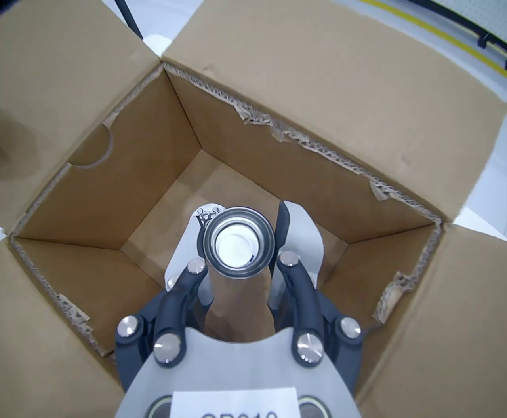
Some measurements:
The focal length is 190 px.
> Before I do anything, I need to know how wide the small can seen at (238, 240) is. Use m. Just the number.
0.039
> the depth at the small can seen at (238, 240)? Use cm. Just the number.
10.4
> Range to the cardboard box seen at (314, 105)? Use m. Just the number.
0.161
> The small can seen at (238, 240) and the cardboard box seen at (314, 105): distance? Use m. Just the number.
0.135
